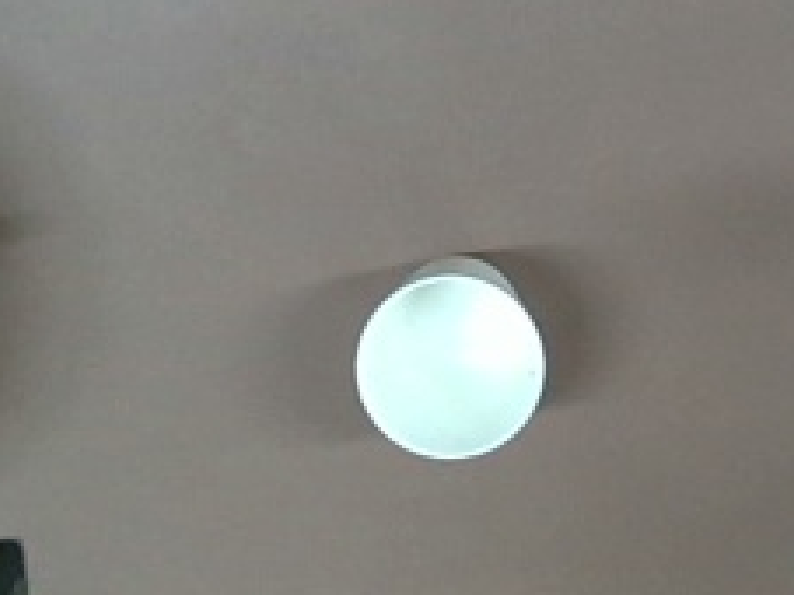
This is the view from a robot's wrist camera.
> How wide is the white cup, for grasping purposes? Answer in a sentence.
The width of the white cup is 3.1 inches.
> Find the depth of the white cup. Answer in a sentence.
The range from the camera to the white cup is 21.8 inches.
